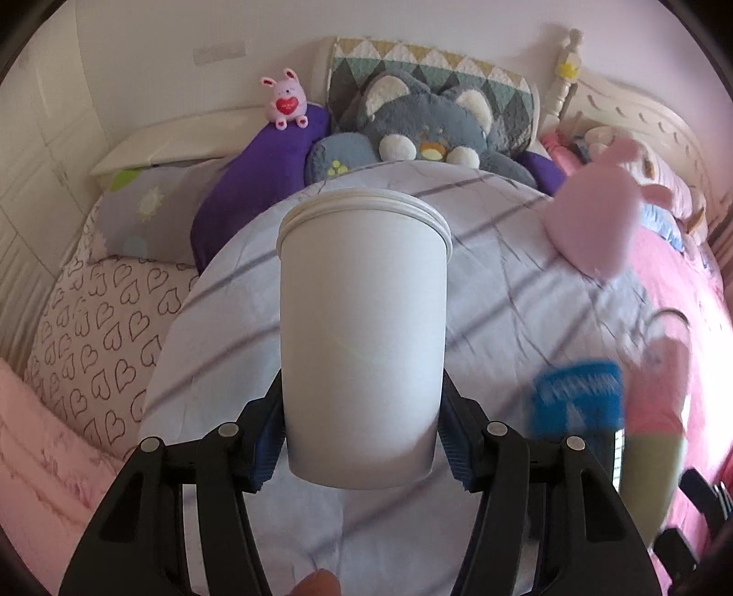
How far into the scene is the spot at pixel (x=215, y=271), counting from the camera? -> 202 mm
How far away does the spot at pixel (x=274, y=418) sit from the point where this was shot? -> 84 mm
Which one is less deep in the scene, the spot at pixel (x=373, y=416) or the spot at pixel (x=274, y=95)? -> the spot at pixel (x=373, y=416)
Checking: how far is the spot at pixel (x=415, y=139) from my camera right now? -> 639 mm
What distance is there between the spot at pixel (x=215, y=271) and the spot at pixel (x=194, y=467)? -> 172 mm
